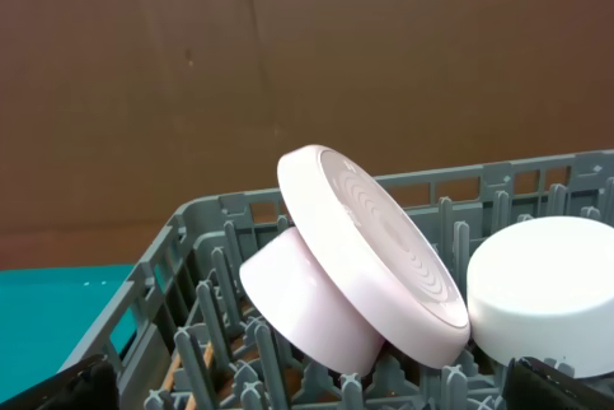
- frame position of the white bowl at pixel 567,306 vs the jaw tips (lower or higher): higher
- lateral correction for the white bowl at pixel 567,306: right
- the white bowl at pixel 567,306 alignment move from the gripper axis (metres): 0.142 right, 0.064 down
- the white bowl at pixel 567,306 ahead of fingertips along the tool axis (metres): 0.119
